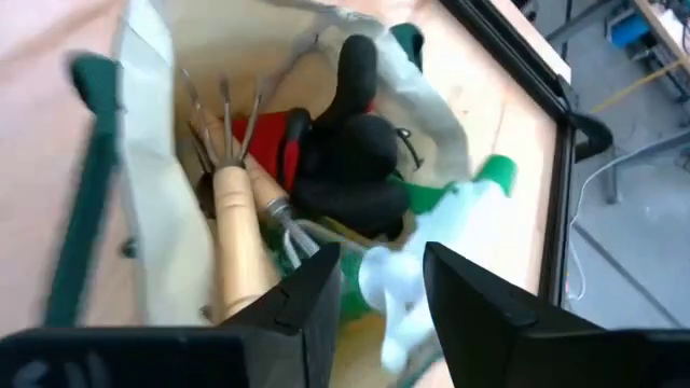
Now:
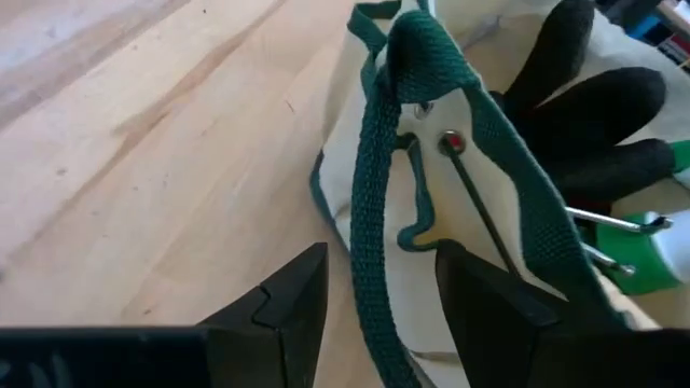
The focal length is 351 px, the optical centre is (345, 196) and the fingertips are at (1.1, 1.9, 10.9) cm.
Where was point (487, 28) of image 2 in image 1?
[308, 44]
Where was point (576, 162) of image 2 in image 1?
[336, 188]
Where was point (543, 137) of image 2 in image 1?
[330, 160]
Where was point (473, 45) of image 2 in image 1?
[302, 57]
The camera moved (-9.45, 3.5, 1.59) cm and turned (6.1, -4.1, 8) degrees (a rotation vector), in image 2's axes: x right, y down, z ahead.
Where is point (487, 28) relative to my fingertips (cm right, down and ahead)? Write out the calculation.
Match in image 1: (308, 44)
Lens distortion: small
Corrected for the turn = (308, 44) rotated by (-6.1, 4.1, -8) degrees = (317, 92)
Parallax in x = 317 - 487 = -170 px
Pixels from centre = 317 - 345 = -28 px
Depth = (focal length × move right - pixels from centre × move ahead) / parallax = (351 × (-9.45) - (-28) × 1.59) / (-170) = (-3316.95 - (-44.52)) / (-170) = -3272.43 / (-170) = 19.2 cm
Right of the camera = (x - centre x) × depth / focal length = (487 - 345) × 19.2 / 351 = 7.8 cm
Down from the camera = (y - centre y) × depth / focal length = (28 - 196) × 19.2 / 351 = -9.2 cm
Offset = (right, down, depth) - fingertips = (7.8, -9.2, 19.2) - (1.1, 1.9, 10.9) = (6.7, -11.1, 8.3) cm
Would the fingertips close on that exact spot? no
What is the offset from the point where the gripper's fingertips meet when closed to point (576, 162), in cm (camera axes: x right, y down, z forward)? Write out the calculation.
Match in image 1: (336, 188)
Lens distortion: small
Corrected for the turn = (336, 188) rotated by (-6.1, 4.1, -8) degrees = (363, 225)
Parallax in x = 363 - 576 = -213 px
Pixels from centre = 363 - 345 = 18 px
Depth = (focal length × move right - pixels from centre × move ahead) / parallax = (351 × (-9.45) - 18 × 1.59) / (-213) = (-3316.95 - 28.62) / (-213) = -3345.57 / (-213) = 15.7 cm
Right of the camera ≈ 10.5 cm
Down from the camera ≈ -1.5 cm
Offset = (right, down, depth) - fingertips = (10.5, -1.5, 15.7) - (1.1, 1.9, 10.9) = (9.4, -3.4, 4.8) cm
Would the fingertips close on that exact spot? no
